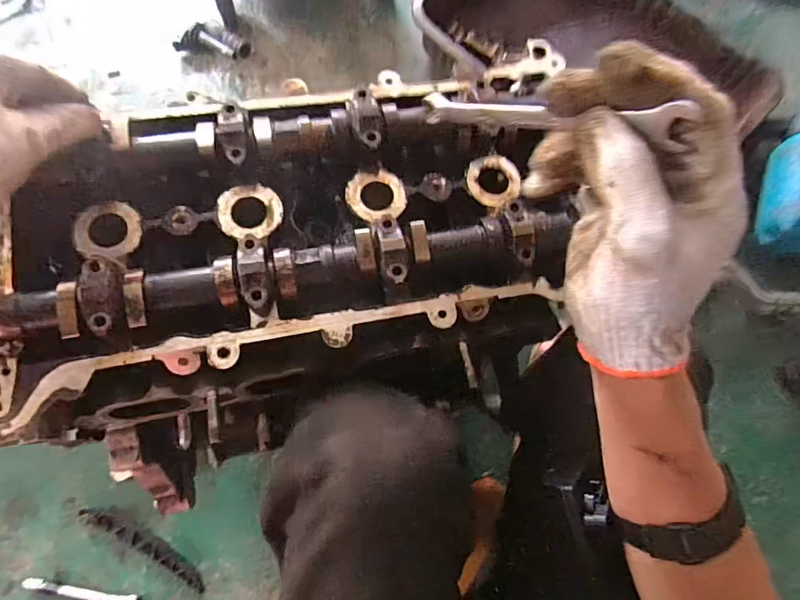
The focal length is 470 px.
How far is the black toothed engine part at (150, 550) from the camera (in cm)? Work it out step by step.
Edge pixels: (78, 510), (205, 589)
Real size ≈ 23.4 cm
Size in the image = √((205 - 78)² + (589 - 510)²) = 150 px
Depth = focal length · real size / size in the image = 470 · 23.4 / 150 = 73.3 cm
